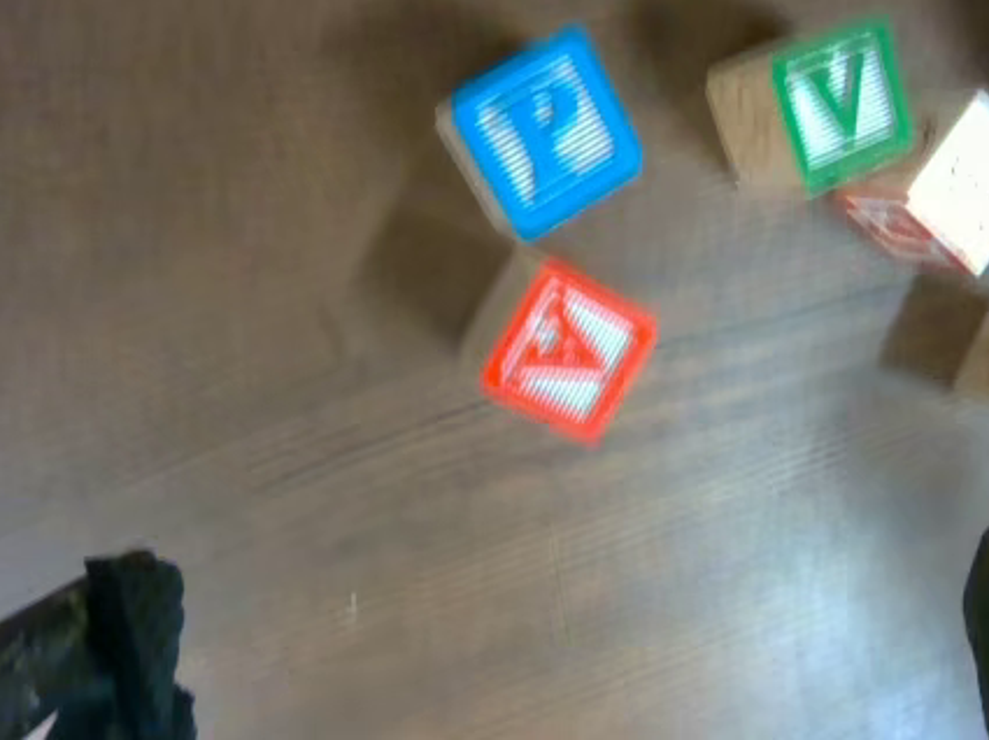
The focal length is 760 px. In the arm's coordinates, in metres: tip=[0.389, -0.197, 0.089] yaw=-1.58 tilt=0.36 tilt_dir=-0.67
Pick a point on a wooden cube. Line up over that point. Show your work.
Wooden cube: at (557, 347)
Spot straight below the gripper: (458, 390)
Gap right in the picture ~ 0.019 m
Gap up in the picture ~ 0.016 m
Picture right, in the arm's axes = (cos(yaw), sin(yaw)) = (cos(-1.58), sin(-1.58)) = (-0.009, -1.000)
Picture up, in the arm's axes = (-sin(yaw), cos(yaw)) = (1.000, -0.009)
Move = gap right * picture right + gap up * picture up = 0.019 * (-0.009, -1.000) + 0.016 * (1.000, -0.009) = (0.016, -0.019) m
New position = tip + move = (0.389, -0.197) + (0.016, -0.019) = (0.405, -0.216) m
Length of the move = sqrt(0.016**2 + (-0.019)**2) = 0.025 m
Lined up before the move (within 0.02 m)? 0.025 >= 0.02, so no
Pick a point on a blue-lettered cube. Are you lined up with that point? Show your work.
Blue-lettered cube: at (536, 126)
Spot straight below the gripper: (458, 390)
Gap right in the picture ~ 0.013 m
Gap up in the picture ~ 0.061 m
Picture right, in the arm's axes = (cos(yaw), sin(yaw)) = (cos(-1.58), sin(-1.58)) = (-0.009, -1.000)
Picture up, in the arm's axes = (-sin(yaw), cos(yaw)) = (1.000, -0.009)
Move = gap right * picture right + gap up * picture up = 0.013 * (-0.009, -1.000) + 0.061 * (1.000, -0.009) = (0.061, -0.014) m
New position = tip + move = (0.389, -0.197) + (0.061, -0.014) = (0.450, -0.211) m
Length of the move = sqrt(0.061**2 + (-0.014)**2) = 0.063 m
Lined up (within 0.02 m)? 0.063 >= 0.02, so no
